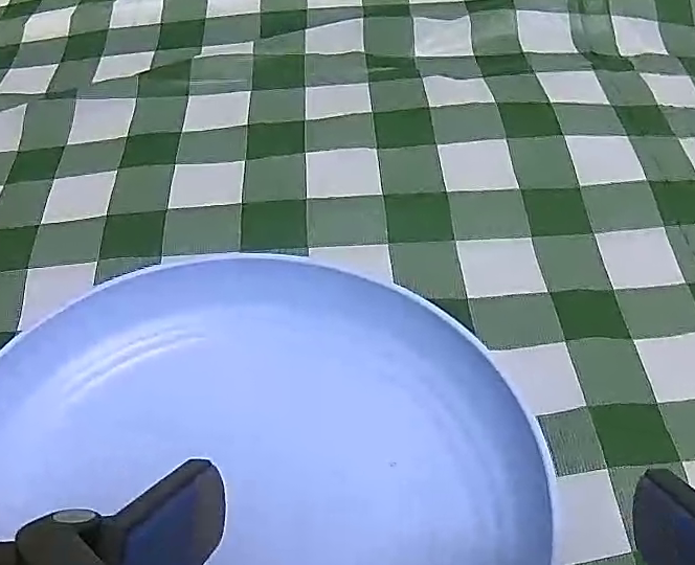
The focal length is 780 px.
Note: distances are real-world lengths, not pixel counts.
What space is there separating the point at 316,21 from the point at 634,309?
0.298 m

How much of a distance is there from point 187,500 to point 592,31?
1.544 ft

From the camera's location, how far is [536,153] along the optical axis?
415mm

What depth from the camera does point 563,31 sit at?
0.497 m

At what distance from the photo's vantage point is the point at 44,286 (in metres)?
0.366

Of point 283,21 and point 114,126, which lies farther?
point 283,21

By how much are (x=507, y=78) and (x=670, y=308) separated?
19.4cm

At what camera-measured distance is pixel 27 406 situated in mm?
280

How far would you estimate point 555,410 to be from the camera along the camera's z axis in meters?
0.302

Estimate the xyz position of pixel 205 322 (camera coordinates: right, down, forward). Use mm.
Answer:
(-57, 16, 310)

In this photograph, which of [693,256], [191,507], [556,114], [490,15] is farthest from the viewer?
[490,15]

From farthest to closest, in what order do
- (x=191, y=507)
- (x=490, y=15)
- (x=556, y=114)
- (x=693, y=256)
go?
(x=490, y=15)
(x=556, y=114)
(x=693, y=256)
(x=191, y=507)

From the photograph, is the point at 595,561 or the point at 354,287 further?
the point at 354,287

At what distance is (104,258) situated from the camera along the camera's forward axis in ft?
1.228

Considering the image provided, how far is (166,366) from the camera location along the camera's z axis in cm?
30.2

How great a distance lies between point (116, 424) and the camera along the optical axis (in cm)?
28.6

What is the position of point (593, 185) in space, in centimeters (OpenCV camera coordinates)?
(12.9, -5.1, 39.6)

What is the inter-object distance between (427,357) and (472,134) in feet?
0.595

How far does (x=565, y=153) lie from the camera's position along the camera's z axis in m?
0.414

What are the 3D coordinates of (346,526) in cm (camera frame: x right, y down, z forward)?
(-0.1, 8.4, 26.0)

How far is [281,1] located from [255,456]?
0.362 m

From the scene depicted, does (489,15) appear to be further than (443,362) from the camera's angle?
Yes

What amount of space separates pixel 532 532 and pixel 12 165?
350 mm
